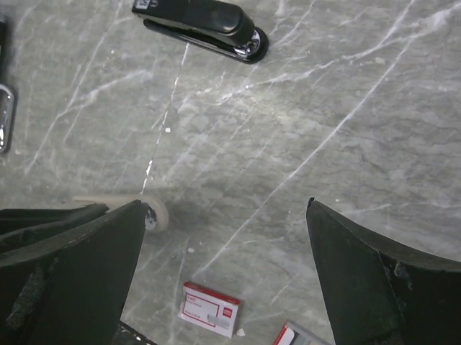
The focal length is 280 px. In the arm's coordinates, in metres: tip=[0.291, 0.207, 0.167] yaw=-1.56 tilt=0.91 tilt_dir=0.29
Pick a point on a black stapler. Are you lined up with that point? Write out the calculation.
Black stapler: at (218, 26)
Where the gripper would land, going straight down: (282, 187)
Gap right in the image ≈ -0.043 m
Gap up in the image ≈ 0.143 m
Image right, in the arm's axes = (cos(yaw), sin(yaw)) = (cos(-1.56), sin(-1.56)) = (0.011, -1.000)
Image up, in the arm's axes = (-sin(yaw), cos(yaw)) = (1.000, 0.011)
Move = gap right * image right + gap up * image up = -0.043 * (0.011, -1.000) + 0.143 * (1.000, 0.011) = (0.143, 0.045) m
Goal = tip + move = (0.291, 0.207) + (0.143, 0.045) = (0.434, 0.252) m
Distance to move = sqrt(0.143^2 + 0.045^2) = 0.150 m
Lined up (within 0.02 m)? 0.150 >= 0.02, so no
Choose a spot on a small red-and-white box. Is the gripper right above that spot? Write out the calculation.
Small red-and-white box: at (210, 309)
Where the gripper would land, going straight down: (282, 187)
Gap right in the image ≈ -0.075 m
Gap up in the image ≈ -0.137 m
Image right, in the arm's axes = (cos(yaw), sin(yaw)) = (cos(-1.56), sin(-1.56)) = (0.011, -1.000)
Image up, in the arm's axes = (-sin(yaw), cos(yaw)) = (1.000, 0.011)
Move = gap right * image right + gap up * image up = -0.075 * (0.011, -1.000) + (-0.137) * (1.000, 0.011) = (-0.138, 0.073) m
Goal = tip + move = (0.291, 0.207) + (-0.138, 0.073) = (0.153, 0.280) m
Distance to move = sqrt((-0.138)^2 + 0.073^2) = 0.156 m
Lined up (within 0.02 m)? 0.156 >= 0.02, so no
